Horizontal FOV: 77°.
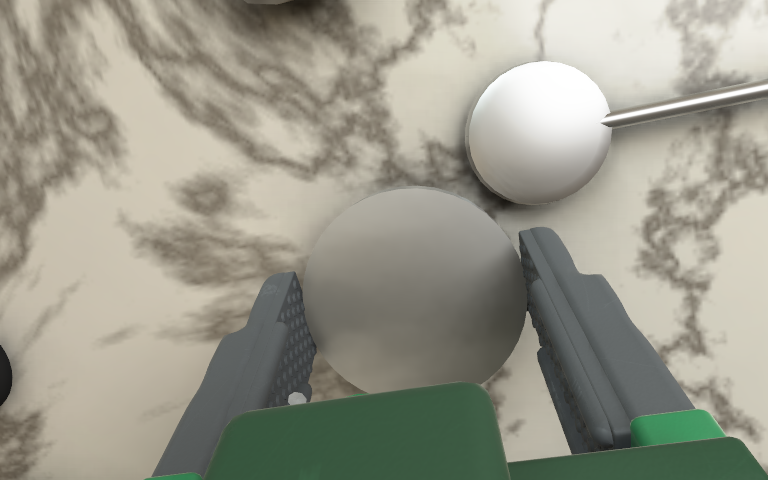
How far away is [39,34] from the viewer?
18.1 cm

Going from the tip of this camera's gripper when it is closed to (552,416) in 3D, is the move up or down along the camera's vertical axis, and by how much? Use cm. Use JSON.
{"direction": "down", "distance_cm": 5.3}

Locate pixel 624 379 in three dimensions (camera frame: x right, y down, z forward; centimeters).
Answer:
(4.3, 2.5, 8.8)

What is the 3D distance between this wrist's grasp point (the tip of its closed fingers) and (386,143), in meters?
0.054

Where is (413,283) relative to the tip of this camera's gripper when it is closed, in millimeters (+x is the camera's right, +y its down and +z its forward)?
(0, -2, -6)

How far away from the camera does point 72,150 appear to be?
18.8 centimetres

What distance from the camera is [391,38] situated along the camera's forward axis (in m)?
0.169

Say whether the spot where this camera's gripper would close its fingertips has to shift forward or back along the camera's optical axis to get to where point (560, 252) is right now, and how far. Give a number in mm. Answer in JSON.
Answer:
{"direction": "back", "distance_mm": 27}

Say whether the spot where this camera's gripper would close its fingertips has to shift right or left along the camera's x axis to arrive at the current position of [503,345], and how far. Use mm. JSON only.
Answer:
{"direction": "right", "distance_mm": 28}

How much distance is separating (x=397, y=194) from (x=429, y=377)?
0.195ft

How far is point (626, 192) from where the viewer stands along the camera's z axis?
0.171 m

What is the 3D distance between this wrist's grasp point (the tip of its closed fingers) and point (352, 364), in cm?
3.2

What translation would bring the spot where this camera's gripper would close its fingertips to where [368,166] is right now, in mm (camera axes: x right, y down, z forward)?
(-15, -42, 21)

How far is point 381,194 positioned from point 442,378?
62 mm

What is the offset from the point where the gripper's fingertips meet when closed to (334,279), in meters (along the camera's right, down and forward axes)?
(-0.025, -0.003, -0.004)

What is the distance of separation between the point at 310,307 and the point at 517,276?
0.065 meters

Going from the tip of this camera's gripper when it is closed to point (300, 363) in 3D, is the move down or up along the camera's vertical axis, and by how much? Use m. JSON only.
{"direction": "down", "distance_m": 0.021}

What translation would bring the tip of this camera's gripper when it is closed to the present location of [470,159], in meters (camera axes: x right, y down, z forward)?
(0.021, -0.043, 0.010)

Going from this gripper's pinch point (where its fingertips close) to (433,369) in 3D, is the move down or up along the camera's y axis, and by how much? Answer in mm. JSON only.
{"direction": "down", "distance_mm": 26}

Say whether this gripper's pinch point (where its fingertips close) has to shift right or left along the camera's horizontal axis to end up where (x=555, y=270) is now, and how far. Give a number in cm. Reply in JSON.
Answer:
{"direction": "right", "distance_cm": 3.4}
